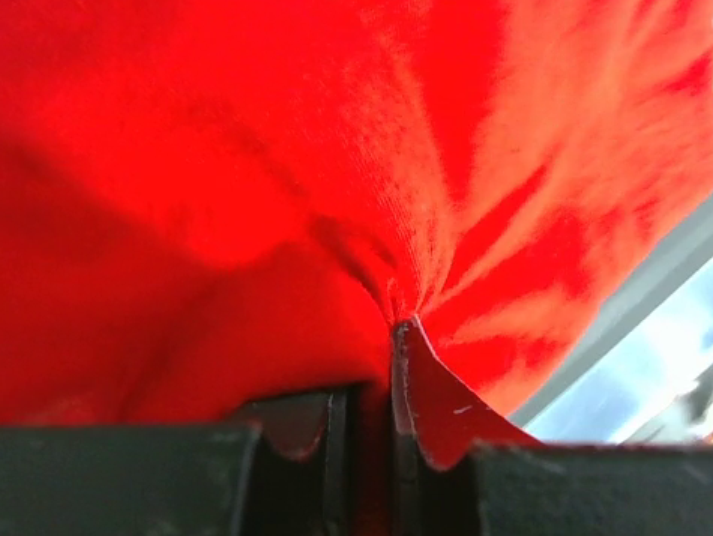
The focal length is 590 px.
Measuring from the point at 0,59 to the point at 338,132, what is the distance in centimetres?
6.2

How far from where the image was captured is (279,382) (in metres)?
0.096

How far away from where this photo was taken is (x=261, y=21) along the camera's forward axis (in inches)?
4.39

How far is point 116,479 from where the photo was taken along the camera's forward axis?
33mm

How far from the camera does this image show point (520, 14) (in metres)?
0.151

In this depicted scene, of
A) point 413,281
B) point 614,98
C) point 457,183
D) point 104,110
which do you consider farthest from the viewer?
point 614,98

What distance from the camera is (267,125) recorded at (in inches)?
4.61

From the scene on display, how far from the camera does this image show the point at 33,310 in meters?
0.113

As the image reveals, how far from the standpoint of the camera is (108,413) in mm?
122

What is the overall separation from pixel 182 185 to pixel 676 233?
367 millimetres

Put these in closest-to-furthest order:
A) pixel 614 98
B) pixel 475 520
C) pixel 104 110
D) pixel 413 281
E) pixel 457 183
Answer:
pixel 475 520
pixel 104 110
pixel 413 281
pixel 457 183
pixel 614 98

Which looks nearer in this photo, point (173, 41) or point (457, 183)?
point (173, 41)

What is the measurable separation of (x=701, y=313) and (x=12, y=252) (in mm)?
636

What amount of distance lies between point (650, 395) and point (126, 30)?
757 millimetres

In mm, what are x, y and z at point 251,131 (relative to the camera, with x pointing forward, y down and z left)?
(116, -27, 21)

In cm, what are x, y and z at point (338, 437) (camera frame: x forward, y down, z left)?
(7.6, 2.2, 0.2)

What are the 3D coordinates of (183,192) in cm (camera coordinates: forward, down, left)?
(11.5, -1.5, 3.4)

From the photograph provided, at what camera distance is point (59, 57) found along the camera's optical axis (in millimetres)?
98

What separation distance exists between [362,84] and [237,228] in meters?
0.042

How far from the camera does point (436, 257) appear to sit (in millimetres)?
157

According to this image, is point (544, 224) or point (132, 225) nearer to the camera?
point (132, 225)

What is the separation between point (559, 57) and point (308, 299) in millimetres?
113

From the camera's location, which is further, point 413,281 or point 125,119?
point 413,281
